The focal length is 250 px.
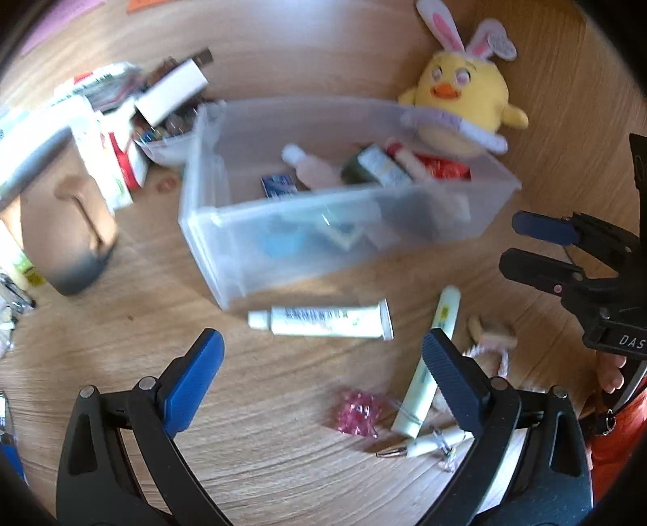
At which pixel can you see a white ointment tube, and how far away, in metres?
(323,321), 0.142 metres

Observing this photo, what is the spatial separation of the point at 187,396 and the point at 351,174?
0.643ft

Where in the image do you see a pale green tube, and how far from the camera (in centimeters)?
(420, 389), 11.9 centimeters

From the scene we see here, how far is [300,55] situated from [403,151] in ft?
0.696

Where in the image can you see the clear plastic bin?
(225,227)

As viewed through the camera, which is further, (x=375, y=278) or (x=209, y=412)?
(x=375, y=278)

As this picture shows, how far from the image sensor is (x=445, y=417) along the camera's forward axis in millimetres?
119

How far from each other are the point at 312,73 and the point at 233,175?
0.636ft

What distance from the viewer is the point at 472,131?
0.787ft

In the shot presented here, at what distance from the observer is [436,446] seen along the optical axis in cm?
9.9

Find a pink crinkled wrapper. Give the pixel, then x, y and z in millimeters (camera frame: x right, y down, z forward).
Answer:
(358,411), at (19, 80, 116)

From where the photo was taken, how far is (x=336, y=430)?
0.113 m

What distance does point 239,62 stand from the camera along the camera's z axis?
223 millimetres

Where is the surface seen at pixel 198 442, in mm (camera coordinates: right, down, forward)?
(-69, 99, 98)

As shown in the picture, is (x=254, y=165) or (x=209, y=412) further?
(x=254, y=165)

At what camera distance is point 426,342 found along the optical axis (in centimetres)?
10.2

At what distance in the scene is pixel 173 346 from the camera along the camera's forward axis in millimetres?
129

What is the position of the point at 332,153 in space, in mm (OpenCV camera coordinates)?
(10, -124, 264)

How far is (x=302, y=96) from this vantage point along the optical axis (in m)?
0.295

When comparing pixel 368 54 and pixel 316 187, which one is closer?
pixel 316 187

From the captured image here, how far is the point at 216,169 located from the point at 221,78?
5.77 inches
